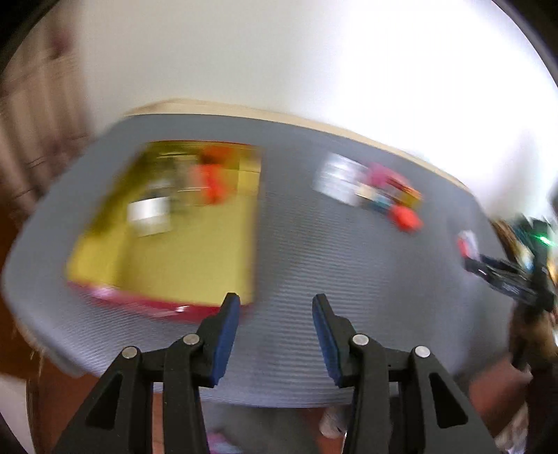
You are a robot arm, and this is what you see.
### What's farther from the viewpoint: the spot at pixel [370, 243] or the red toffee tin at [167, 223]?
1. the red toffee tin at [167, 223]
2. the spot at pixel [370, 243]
2. the spot at pixel [370, 243]

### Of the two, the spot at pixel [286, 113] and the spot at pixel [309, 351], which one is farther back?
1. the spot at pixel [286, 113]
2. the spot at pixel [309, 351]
1. the spot at pixel [286, 113]

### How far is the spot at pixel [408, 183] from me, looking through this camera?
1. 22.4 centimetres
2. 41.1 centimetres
2. 41.1 centimetres

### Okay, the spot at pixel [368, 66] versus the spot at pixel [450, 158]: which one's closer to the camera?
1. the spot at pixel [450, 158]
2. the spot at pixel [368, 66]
2. the spot at pixel [368, 66]

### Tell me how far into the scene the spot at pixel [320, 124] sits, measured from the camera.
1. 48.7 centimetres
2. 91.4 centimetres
1. 48.7 centimetres

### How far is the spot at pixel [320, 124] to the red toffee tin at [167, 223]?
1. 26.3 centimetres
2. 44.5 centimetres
2. 44.5 centimetres

